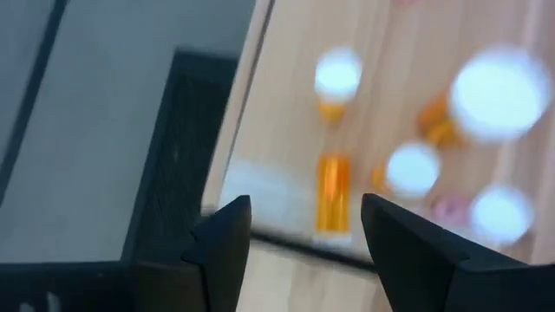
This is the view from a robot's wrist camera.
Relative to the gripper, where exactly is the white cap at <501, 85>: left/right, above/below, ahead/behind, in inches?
Shift 4.3 inches to the right, 1.6 inches up and 2.3 inches forward.
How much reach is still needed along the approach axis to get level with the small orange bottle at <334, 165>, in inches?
The small orange bottle at <334, 165>: 3.9 inches.
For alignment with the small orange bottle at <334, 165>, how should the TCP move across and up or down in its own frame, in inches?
To center the small orange bottle at <334, 165> on the tool axis, the gripper moves 1.2 inches to the right and 0.9 inches down.
